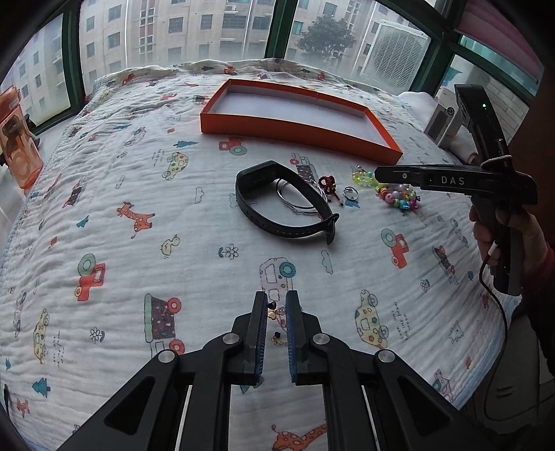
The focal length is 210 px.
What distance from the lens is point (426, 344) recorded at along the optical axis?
0.139 meters

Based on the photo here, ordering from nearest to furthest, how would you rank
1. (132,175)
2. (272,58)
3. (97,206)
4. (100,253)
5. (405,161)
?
(100,253)
(97,206)
(132,175)
(405,161)
(272,58)

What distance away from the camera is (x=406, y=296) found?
0.545 ft

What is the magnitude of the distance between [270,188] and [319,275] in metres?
0.100

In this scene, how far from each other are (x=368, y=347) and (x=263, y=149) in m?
0.242

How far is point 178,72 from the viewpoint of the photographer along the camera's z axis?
1.232 feet

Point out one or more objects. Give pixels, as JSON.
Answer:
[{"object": "small charm chain", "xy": [278, 314]}]

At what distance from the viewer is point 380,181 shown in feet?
0.690

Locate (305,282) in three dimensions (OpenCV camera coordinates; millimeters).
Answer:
(21, 31, 160)

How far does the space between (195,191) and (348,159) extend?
0.208 meters

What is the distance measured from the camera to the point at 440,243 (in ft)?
0.711

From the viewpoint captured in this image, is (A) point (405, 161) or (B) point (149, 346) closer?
(B) point (149, 346)

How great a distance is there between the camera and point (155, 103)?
29.3cm

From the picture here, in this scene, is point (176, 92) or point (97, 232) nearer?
point (97, 232)

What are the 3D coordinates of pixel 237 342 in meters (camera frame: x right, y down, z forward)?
(-0.015, 0.037, 0.070)

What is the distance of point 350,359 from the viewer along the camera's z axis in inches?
2.41

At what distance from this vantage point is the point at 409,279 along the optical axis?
0.583 feet

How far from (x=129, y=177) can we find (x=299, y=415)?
0.274 metres
